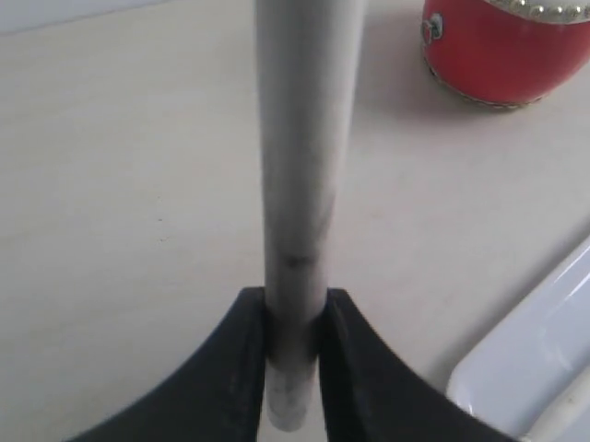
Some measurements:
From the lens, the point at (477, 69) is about 0.35 m away.
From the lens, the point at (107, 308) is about 0.31 m away.
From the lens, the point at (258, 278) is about 0.32 m away.
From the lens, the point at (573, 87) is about 0.40 m away.
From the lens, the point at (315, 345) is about 0.11 m away.
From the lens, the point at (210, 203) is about 0.35 m away.
